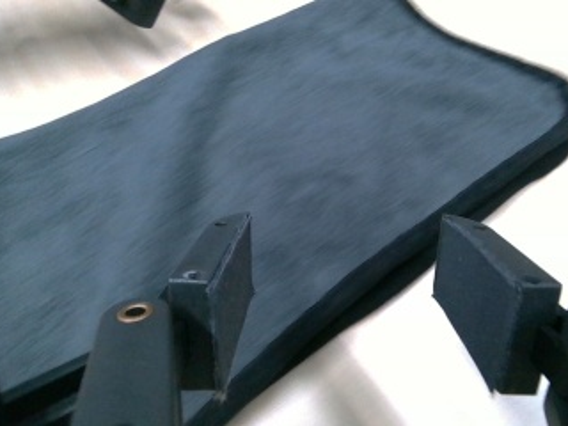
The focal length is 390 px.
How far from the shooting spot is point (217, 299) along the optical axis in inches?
2.86

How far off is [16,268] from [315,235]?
0.129m

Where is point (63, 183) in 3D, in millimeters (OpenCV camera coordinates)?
(-108, -14, 196)

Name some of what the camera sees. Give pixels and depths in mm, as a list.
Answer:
- fabric (268, 151): 194 mm

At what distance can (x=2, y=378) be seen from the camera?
145 millimetres

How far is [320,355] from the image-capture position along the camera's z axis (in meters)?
0.141

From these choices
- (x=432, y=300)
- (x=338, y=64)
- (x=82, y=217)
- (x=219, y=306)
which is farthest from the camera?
(x=338, y=64)

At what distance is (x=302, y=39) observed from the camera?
0.833ft

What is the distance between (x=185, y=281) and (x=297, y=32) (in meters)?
0.231

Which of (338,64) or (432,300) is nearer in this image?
(432,300)

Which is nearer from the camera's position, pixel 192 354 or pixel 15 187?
pixel 192 354

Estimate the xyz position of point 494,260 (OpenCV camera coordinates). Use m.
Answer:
(0.042, 0.009, 0.074)

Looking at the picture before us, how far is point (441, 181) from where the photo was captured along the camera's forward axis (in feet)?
0.568

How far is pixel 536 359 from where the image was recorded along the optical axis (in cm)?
6.8

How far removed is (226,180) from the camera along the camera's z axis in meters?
0.185

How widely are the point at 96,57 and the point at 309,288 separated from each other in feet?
0.750

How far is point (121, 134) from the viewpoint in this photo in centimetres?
20.9

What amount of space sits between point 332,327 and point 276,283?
2.8cm
